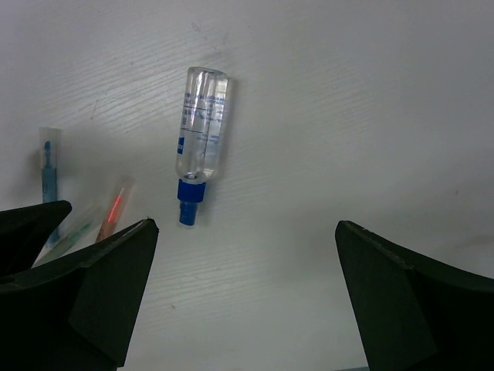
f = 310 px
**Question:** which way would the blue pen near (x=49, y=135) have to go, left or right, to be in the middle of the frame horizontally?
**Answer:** Right.

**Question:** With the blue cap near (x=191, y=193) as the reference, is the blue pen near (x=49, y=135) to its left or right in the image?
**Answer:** Left.

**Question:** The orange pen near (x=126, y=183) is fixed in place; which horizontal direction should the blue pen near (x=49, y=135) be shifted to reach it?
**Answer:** Right.

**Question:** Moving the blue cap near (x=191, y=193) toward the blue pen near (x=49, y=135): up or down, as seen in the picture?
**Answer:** Up.

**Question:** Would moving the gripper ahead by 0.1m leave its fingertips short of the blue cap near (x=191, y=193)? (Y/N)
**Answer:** N.

